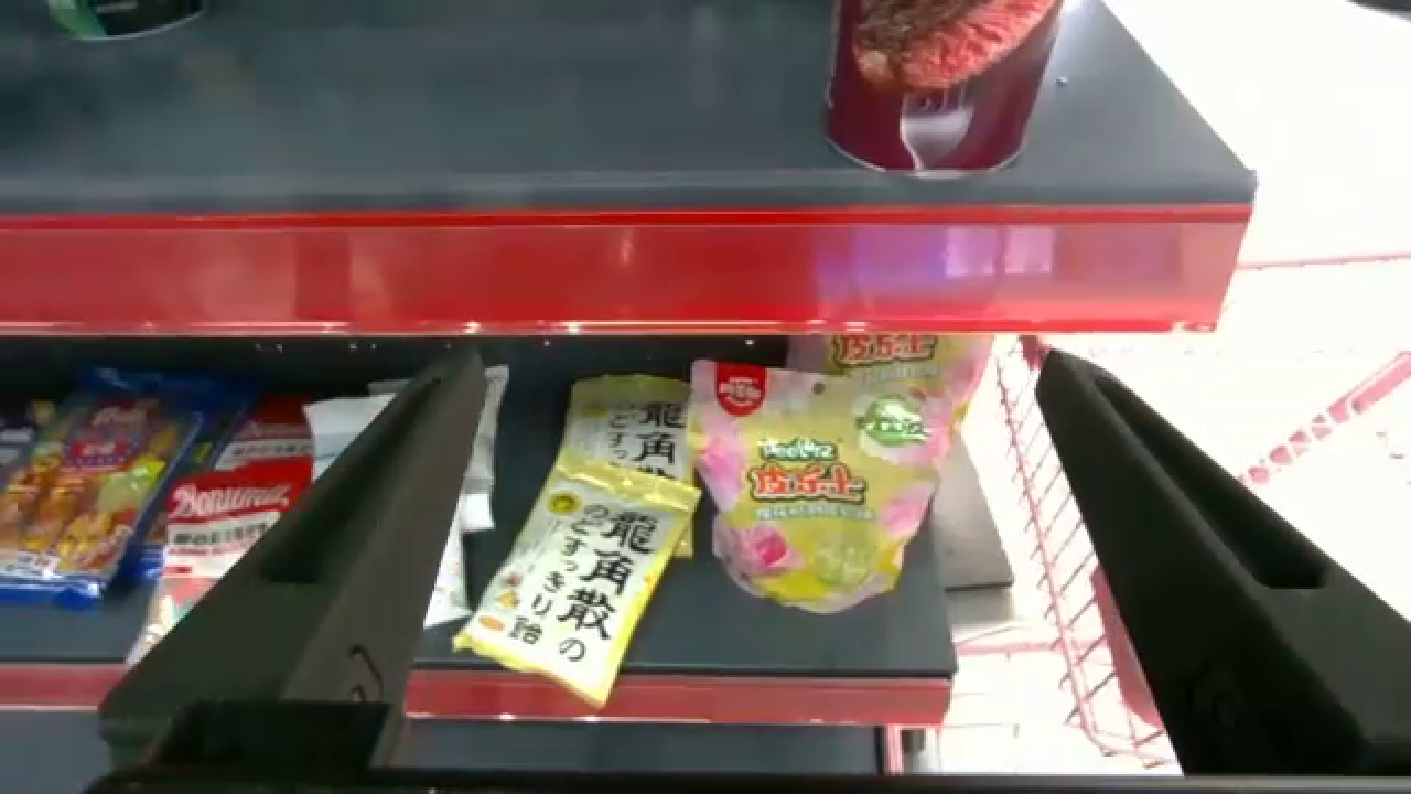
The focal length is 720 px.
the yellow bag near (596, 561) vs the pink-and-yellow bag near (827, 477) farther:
yellow bag
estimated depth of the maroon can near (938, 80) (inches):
8.1
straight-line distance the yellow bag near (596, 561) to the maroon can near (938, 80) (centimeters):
46.5
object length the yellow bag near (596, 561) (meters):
0.183
